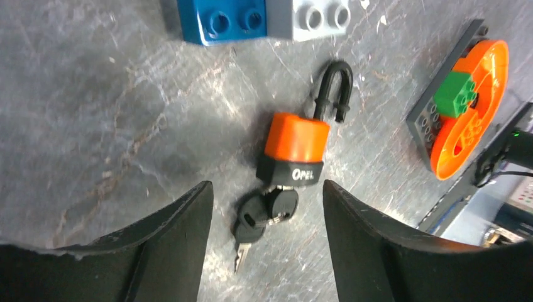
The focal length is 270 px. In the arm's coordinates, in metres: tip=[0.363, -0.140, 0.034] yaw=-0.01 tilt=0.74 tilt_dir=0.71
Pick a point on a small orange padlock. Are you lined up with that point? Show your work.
Small orange padlock: at (291, 163)
Going straight down, the gripper lands at: (243, 167)
Error right in the image ≈ 0.020 m
Error up in the image ≈ 0.006 m
Image right, in the arm's axes = (cos(yaw), sin(yaw)) = (cos(-0.01), sin(-0.01)) = (1.000, -0.010)
Image up, in the arm's axes = (-sin(yaw), cos(yaw)) = (0.010, 1.000)
Move = error right × image right + error up × image up = 0.020 × (1.000, -0.010) + 0.006 × (0.010, 1.000) = (0.020, 0.006) m
New position = tip + move = (0.363, -0.140) + (0.020, 0.006) = (0.383, -0.134) m
Length of the move = √(0.020² + 0.006²) = 0.021 m
Lined up (within 0.02 m)? 0.021 ≥ 0.02, so no
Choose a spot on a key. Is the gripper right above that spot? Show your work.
Key: at (249, 235)
Going straight down, the gripper lands at: (243, 167)
Error right in the image ≈ 0.000 m
Error up in the image ≈ -0.052 m
Image right, in the arm's axes = (cos(yaw), sin(yaw)) = (cos(-0.01), sin(-0.01)) = (1.000, -0.010)
Image up, in the arm's axes = (-sin(yaw), cos(yaw)) = (0.010, 1.000)
Move = error right × image right + error up × image up = 0.000 × (1.000, -0.010) + (-0.052) × (0.010, 1.000) = (-0.001, -0.052) m
New position = tip + move = (0.363, -0.140) + (-0.001, -0.052) = (0.362, -0.192) m
Length of the move = √((-0.001)² + (-0.052)²) = 0.052 m
Lined up (within 0.02 m)? 0.052 ≥ 0.02, so no
